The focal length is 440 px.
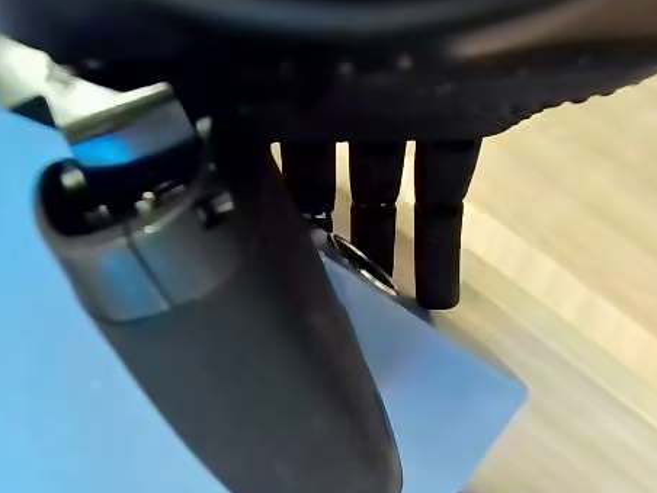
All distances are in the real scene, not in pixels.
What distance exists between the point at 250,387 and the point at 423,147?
87mm

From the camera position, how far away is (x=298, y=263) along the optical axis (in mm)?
68

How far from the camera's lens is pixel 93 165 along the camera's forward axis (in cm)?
5.7

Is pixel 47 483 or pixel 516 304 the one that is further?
pixel 516 304

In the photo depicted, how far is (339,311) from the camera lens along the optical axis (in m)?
0.077

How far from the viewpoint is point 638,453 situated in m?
0.209

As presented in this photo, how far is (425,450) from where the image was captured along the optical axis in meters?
0.134

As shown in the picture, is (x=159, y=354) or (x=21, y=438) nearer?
(x=159, y=354)

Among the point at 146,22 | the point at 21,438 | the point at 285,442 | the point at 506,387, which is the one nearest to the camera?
the point at 146,22

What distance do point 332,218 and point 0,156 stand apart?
0.096 m

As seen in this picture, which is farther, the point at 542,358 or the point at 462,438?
the point at 542,358

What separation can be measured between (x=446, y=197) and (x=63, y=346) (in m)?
0.112

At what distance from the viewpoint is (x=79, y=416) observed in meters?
0.110

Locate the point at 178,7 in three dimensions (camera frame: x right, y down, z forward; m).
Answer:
(-0.017, -0.027, 0.049)

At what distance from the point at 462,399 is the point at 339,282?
0.055 m

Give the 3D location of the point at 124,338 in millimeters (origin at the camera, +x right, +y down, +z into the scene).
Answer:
(-30, 14, 65)

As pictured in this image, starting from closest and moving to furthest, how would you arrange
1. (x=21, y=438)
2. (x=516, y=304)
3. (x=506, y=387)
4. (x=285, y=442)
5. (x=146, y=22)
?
(x=146, y=22)
(x=285, y=442)
(x=21, y=438)
(x=506, y=387)
(x=516, y=304)

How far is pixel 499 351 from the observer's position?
187 millimetres

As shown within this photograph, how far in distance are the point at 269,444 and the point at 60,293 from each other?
0.064 metres

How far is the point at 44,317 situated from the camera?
0.343 feet

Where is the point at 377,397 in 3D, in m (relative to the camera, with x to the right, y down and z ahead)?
(0.009, 0.029, 0.084)

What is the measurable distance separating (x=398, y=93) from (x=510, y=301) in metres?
0.129

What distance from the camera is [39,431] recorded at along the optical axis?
0.357 feet
